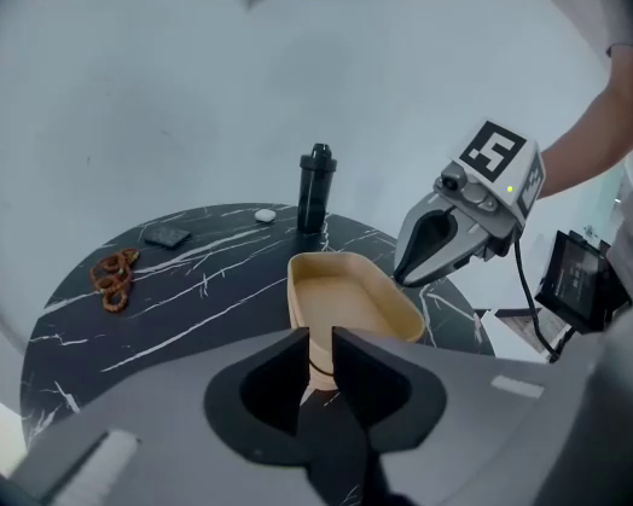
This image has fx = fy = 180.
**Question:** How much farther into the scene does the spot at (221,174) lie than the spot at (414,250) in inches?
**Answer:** 17.5

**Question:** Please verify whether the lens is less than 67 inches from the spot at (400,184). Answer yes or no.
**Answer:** Yes

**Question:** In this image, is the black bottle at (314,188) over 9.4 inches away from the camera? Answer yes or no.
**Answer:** Yes

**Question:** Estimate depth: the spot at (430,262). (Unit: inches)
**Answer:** 6.7

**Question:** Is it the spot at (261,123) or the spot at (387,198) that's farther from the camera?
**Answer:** spot at (387,198)

